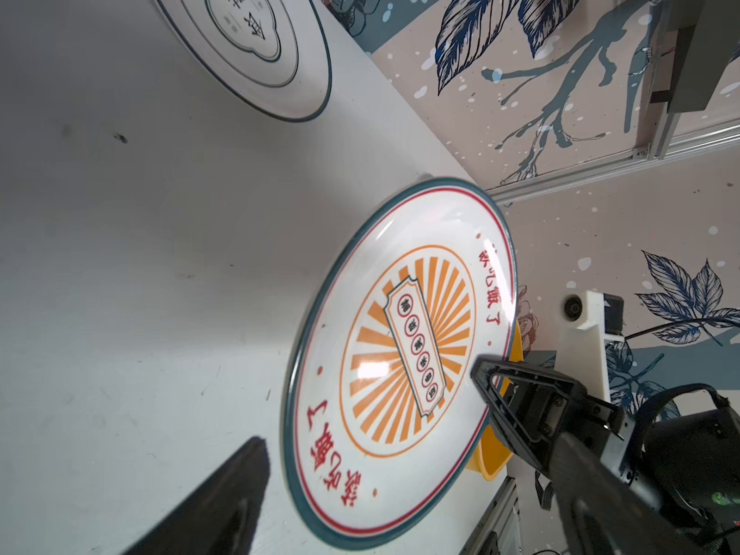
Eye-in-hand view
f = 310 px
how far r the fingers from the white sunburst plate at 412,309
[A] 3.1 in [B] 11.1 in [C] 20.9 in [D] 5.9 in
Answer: A
